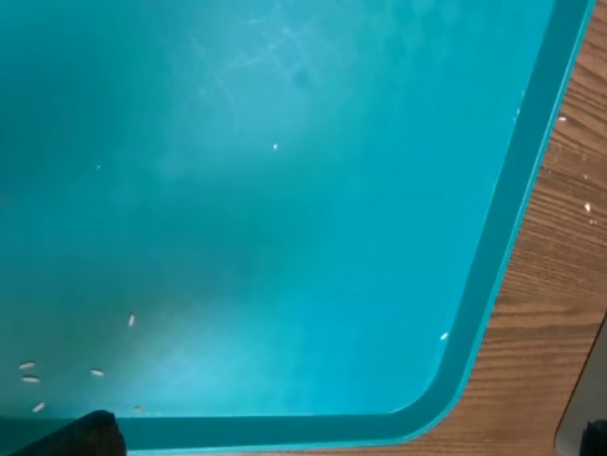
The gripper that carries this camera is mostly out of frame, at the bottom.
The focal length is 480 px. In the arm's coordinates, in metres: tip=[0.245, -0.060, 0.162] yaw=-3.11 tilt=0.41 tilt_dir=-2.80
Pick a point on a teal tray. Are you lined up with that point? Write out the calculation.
Teal tray: at (208, 182)
Where the gripper would land: (222, 229)
Offset right in the image ≈ -0.005 m
Offset up in the image ≈ 0.024 m
Image right, in the arm's axes = (cos(yaw), sin(yaw)) = (cos(-3.11), sin(-3.11)) = (-1.000, -0.032)
Image up, in the arm's axes = (-sin(yaw), cos(yaw)) = (0.032, -1.000)
Move = offset right * image right + offset up * image up = -0.005 * (-1.000, -0.032) + 0.024 * (0.032, -1.000) = (0.006, -0.024) m
New position = tip + move = (0.245, -0.060) + (0.006, -0.024) = (0.251, -0.084) m
Distance to move = sqrt(0.006^2 + (-0.024)^2) = 0.025 m
Lined up (within 0.02 m)? 0.025 >= 0.02, so no
